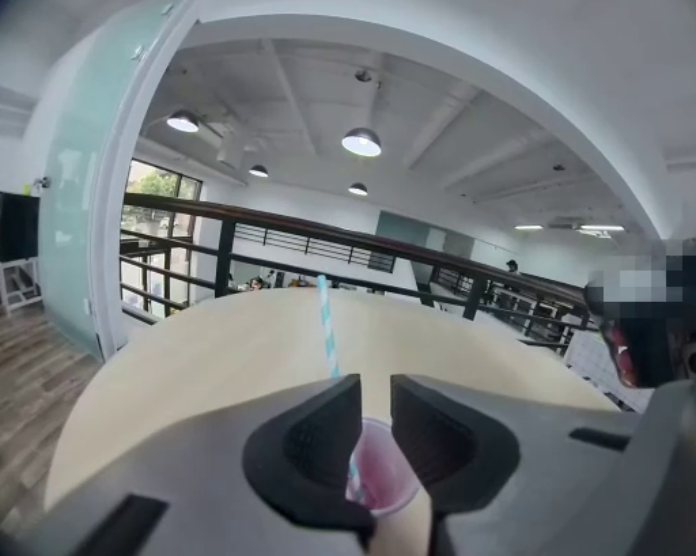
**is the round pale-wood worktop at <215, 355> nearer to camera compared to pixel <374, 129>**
Yep.

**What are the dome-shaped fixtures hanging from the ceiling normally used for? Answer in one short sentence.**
They are used to light the room.

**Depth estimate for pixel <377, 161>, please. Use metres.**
5.81 m.

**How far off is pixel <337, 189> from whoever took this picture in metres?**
6.13 m.

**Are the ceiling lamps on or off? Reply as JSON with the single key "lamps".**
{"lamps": "on"}

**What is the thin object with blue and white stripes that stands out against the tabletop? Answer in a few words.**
A striped drinking straw.

